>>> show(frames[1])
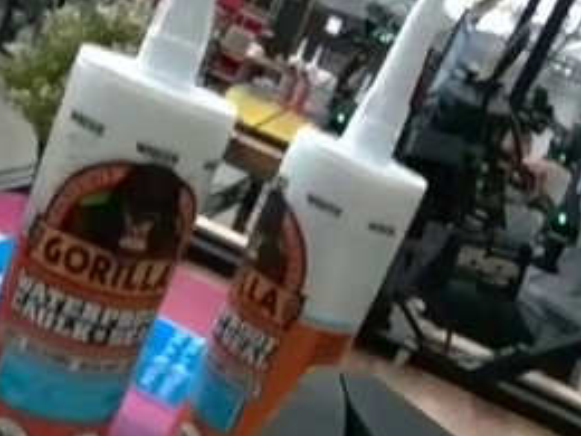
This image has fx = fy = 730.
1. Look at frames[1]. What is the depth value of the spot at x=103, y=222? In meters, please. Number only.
0.202
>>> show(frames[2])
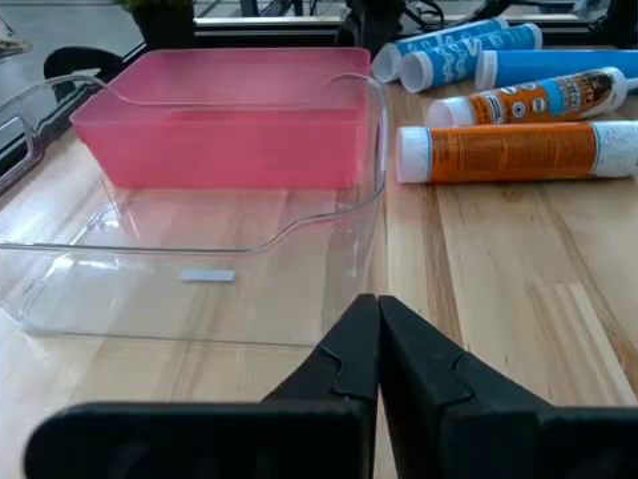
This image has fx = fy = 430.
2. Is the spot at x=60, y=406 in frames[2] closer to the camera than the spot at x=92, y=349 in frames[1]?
No
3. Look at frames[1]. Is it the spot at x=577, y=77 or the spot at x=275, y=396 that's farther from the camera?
spot at x=577, y=77
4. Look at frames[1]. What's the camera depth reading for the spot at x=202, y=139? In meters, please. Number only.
0.206
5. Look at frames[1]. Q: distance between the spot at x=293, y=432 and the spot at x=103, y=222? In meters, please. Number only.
0.135
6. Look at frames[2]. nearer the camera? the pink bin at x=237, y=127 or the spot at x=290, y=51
pink bin at x=237, y=127
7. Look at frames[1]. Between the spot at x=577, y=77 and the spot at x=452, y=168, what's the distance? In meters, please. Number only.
4.124
